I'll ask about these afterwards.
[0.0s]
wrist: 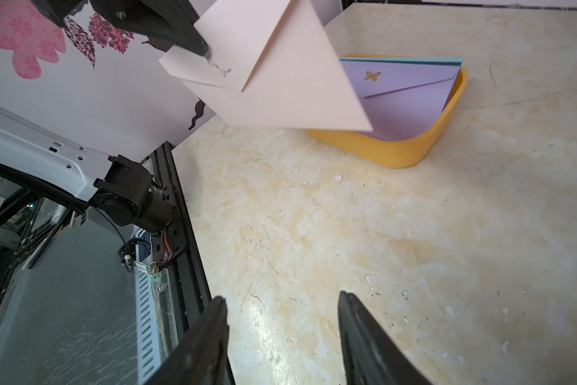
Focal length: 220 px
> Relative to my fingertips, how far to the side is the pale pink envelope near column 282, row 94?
0.2 cm to the left
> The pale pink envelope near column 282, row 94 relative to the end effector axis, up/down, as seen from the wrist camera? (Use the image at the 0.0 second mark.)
6.7 cm up
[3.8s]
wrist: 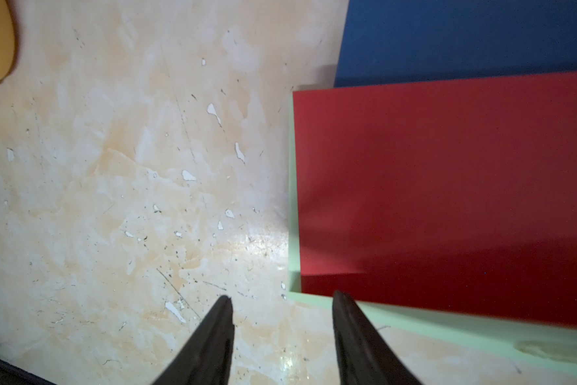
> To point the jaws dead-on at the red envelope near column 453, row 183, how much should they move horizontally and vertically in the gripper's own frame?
6.5 cm to the right and 4.9 cm up
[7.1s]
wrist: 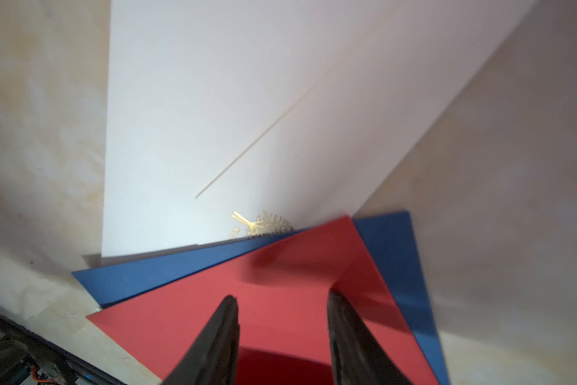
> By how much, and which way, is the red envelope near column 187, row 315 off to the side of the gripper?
6.5 cm to the left
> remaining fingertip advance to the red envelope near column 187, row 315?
3.1 cm
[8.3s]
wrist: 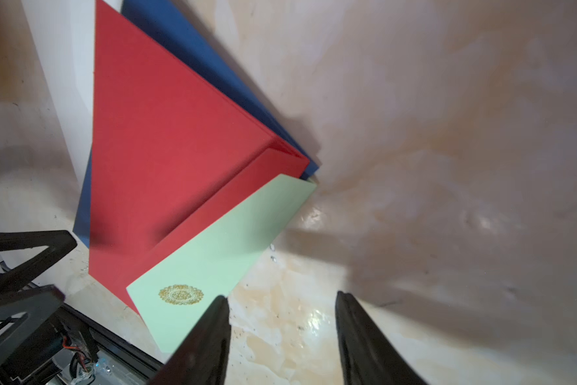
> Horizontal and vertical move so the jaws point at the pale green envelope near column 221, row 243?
3.4 cm to the left and 0.8 cm up
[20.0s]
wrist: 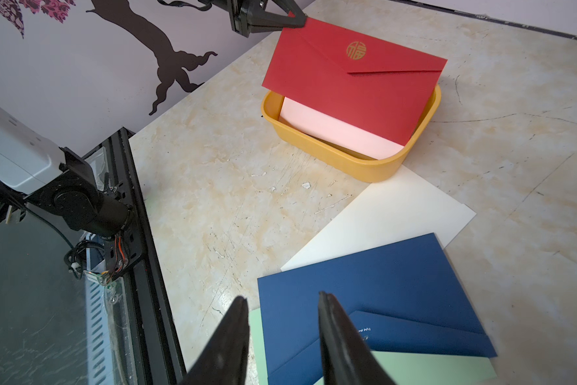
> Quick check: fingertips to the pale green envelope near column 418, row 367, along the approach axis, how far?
5.2 cm
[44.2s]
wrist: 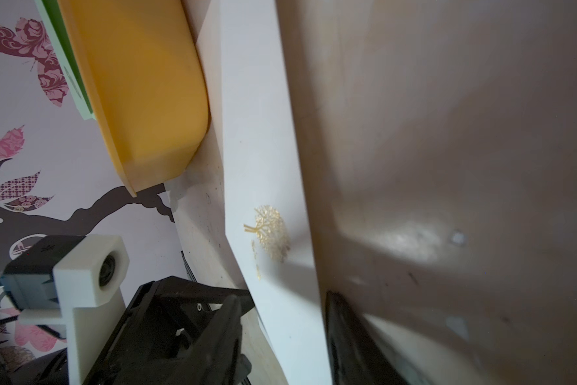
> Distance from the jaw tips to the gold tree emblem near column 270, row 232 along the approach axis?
3.4 cm
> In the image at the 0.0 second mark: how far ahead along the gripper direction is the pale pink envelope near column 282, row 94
12.4 cm
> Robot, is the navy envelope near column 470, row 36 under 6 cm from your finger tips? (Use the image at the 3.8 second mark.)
nope
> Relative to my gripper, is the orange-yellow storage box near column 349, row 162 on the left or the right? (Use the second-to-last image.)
right
